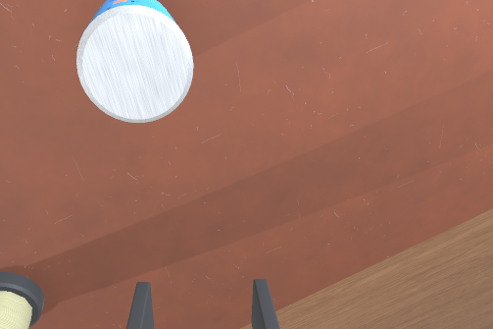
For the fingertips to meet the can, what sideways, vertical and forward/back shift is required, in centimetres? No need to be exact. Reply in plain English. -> Shift 4 centimeters left, 8 centimeters up and 12 centimeters forward.
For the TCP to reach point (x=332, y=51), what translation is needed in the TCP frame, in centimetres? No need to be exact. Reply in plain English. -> I'd say 13 centimeters right, 8 centimeters up and 26 centimeters forward.
